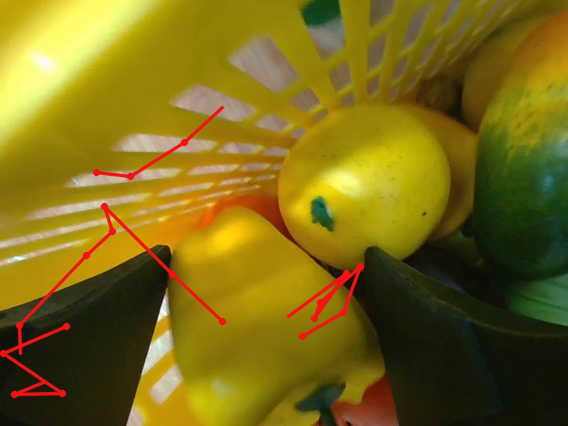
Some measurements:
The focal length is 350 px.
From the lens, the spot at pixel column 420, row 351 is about 94 mm away.
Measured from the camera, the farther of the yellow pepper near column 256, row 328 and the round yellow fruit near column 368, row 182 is the round yellow fruit.
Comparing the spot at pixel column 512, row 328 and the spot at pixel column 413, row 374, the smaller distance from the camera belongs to the spot at pixel column 512, row 328.
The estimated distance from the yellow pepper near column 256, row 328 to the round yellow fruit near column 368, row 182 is 71 mm.
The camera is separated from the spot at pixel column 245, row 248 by 135 mm.
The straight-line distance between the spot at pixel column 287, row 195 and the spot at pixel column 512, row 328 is 107 mm.
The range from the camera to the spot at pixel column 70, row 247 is 131 mm.
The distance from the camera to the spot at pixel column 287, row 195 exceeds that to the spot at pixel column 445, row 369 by 79 mm.
